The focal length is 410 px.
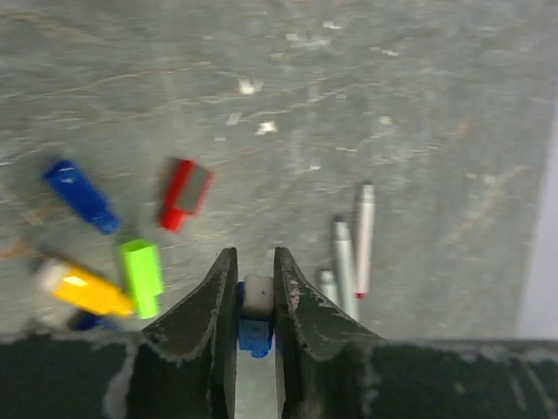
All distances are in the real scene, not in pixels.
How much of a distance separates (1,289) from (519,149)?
0.519 metres

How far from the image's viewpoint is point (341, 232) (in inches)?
10.83

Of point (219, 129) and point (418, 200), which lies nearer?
point (219, 129)

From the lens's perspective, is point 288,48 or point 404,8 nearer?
point 288,48

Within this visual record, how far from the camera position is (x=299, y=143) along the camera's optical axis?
242 mm

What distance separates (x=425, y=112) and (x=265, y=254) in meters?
0.186

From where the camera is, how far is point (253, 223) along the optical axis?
0.230 metres

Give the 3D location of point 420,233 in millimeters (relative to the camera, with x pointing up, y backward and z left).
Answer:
(-21, -360, -122)

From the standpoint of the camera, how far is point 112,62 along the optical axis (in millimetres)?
163

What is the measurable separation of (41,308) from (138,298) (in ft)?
0.125

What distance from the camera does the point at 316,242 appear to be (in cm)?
27.0

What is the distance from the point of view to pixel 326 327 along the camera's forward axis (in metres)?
0.080

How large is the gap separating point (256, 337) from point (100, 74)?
11.9 centimetres

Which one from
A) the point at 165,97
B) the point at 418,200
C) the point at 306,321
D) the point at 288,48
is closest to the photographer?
the point at 306,321

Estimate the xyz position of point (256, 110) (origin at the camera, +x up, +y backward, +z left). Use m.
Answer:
(0.052, -0.217, 0.012)

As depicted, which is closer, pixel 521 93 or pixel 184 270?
pixel 184 270

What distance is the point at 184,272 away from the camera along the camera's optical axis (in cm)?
20.5

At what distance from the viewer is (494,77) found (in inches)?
15.92

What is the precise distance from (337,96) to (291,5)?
6.2 centimetres

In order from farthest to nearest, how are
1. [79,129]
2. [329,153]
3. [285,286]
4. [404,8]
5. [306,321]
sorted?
[404,8], [329,153], [79,129], [285,286], [306,321]

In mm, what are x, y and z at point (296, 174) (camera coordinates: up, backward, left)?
(21, -247, -10)

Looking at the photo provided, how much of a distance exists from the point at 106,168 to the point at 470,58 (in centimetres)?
33.2

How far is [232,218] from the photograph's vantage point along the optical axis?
0.721 ft
